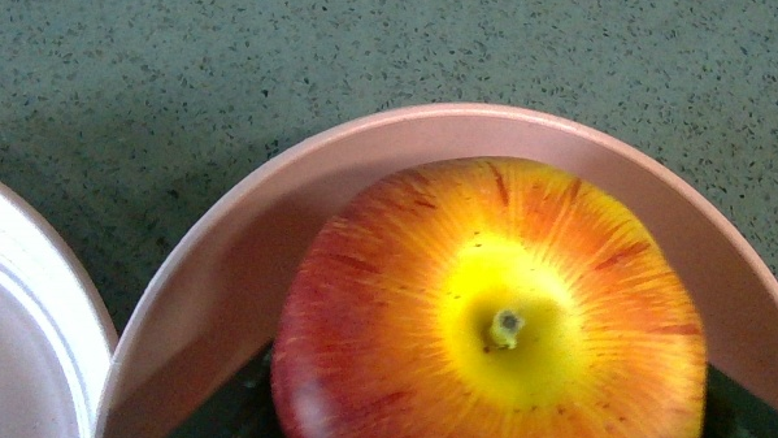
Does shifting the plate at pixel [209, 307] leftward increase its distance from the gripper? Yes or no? yes
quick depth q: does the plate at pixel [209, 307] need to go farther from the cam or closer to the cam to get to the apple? closer
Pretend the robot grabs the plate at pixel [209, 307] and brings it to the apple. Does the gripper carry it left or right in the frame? right
